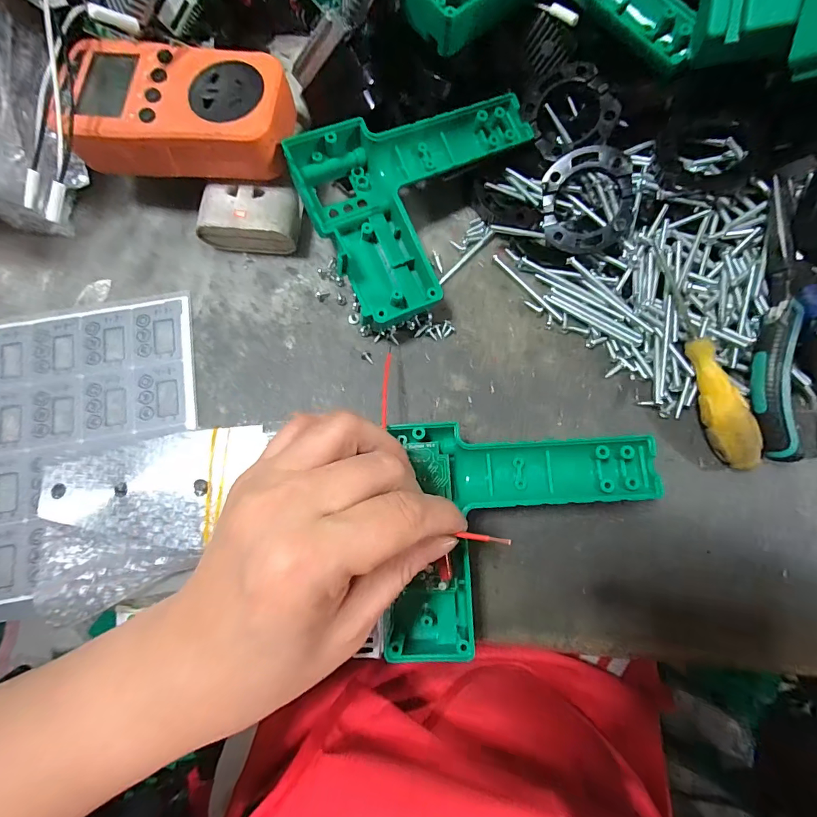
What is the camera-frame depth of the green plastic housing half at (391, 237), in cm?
24.8
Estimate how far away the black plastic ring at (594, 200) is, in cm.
24.2
